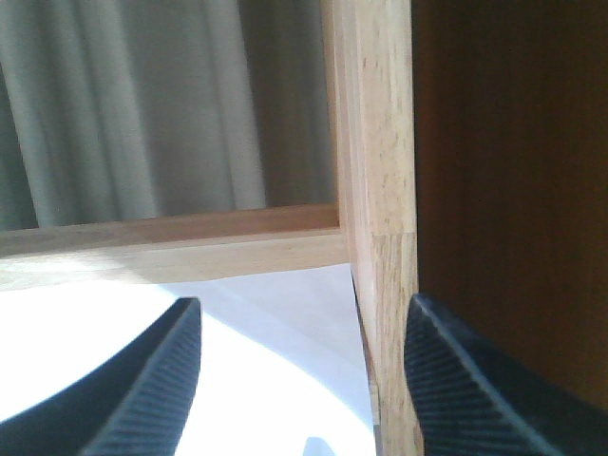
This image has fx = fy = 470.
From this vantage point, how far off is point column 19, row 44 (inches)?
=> 20.2 inches
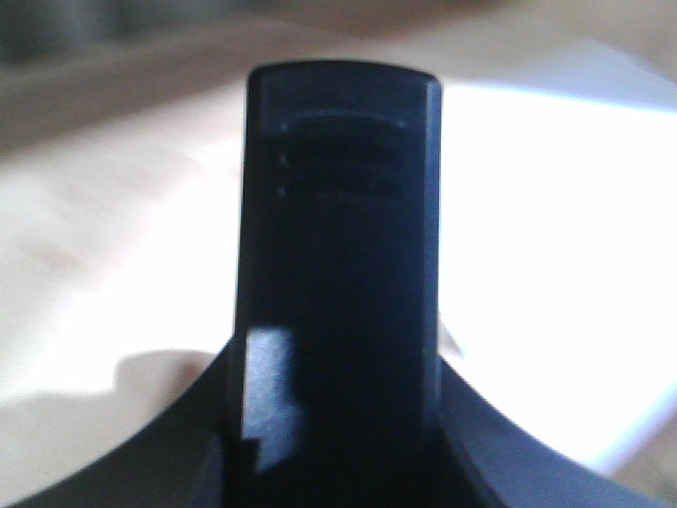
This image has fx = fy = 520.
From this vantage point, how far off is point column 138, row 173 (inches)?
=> 11.1 inches
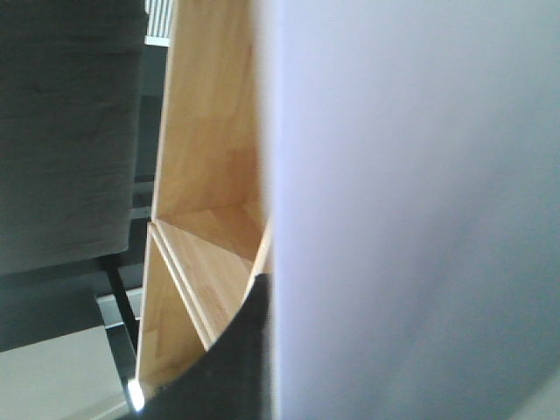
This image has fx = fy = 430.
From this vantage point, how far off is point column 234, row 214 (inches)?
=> 30.5 inches
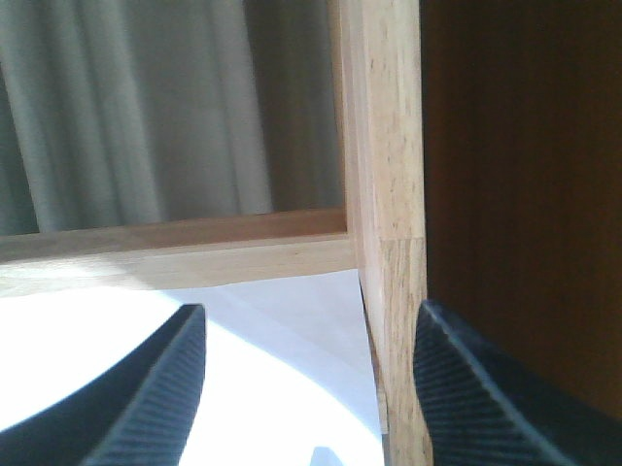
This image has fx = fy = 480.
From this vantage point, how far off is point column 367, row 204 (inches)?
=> 7.1 inches
